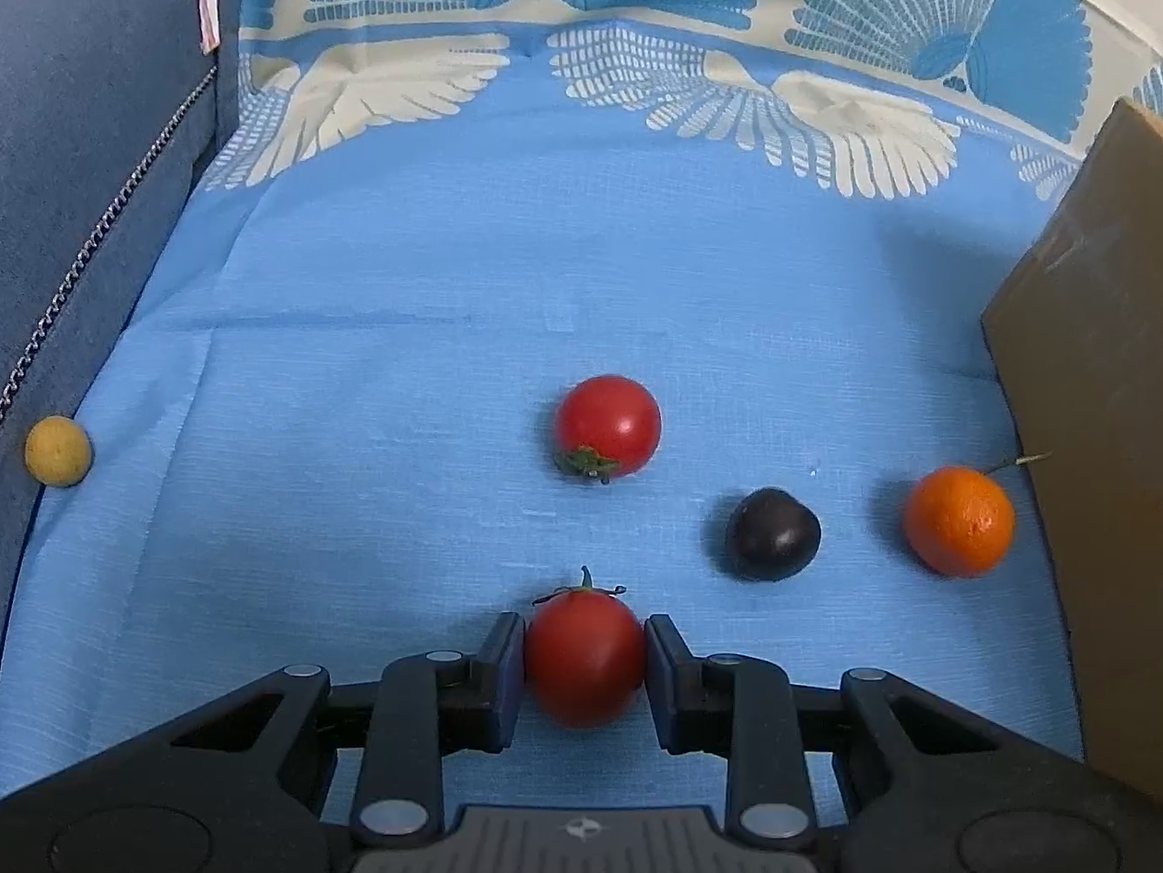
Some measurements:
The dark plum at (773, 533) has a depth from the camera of 18.1 centimeters.
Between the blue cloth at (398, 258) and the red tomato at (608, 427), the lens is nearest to the red tomato.
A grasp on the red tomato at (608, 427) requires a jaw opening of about 3.2 centimeters.
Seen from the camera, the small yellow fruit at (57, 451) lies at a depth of 17.5 centimeters.
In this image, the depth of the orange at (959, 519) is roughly 18.3 centimeters.
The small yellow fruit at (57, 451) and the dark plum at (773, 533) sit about 24.6 centimeters from each other.
